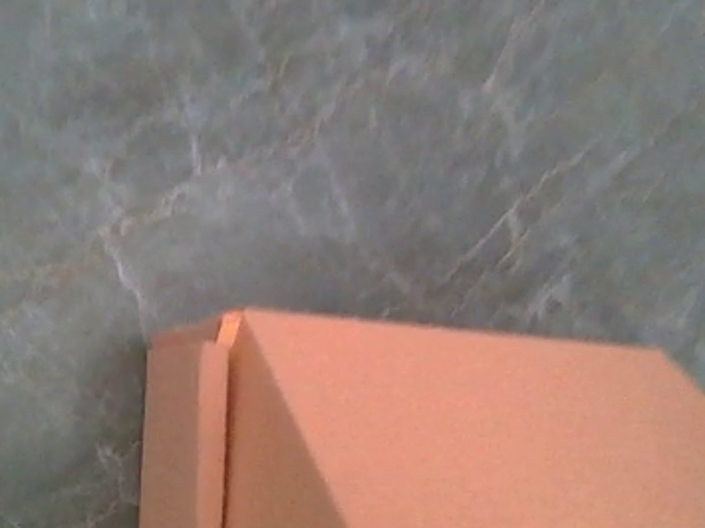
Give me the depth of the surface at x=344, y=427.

Roughly 14.4 cm

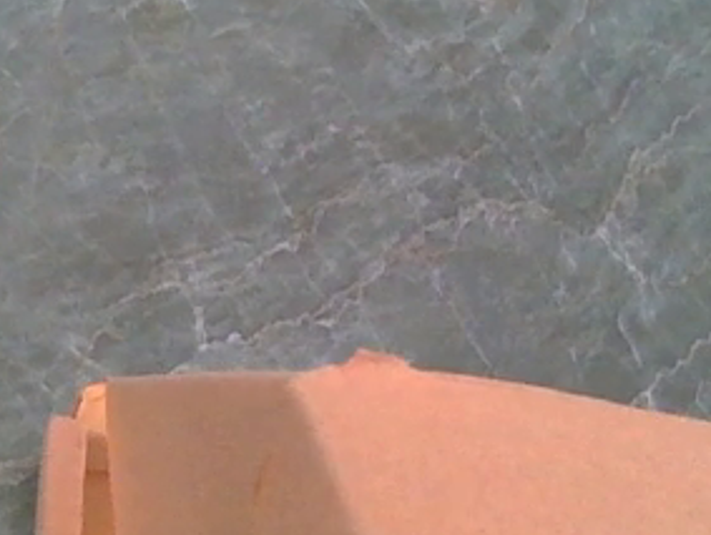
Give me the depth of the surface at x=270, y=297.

Roughly 22.2 cm

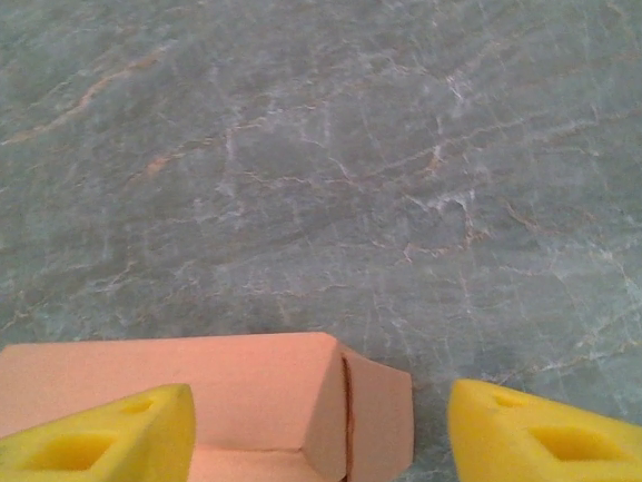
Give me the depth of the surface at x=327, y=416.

Roughly 11.5 cm

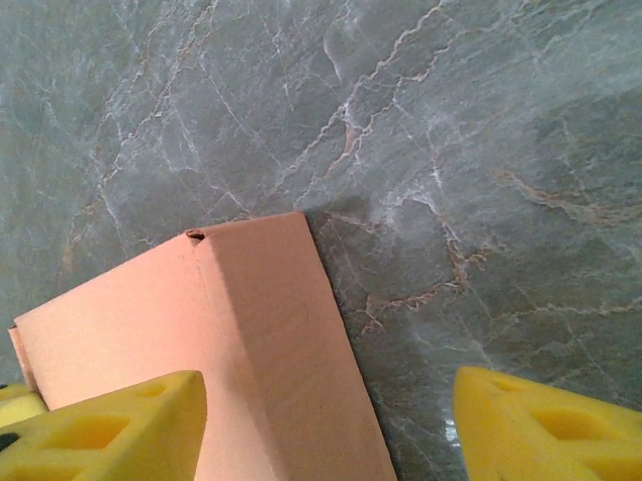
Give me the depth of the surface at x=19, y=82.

Roughly 21.8 cm

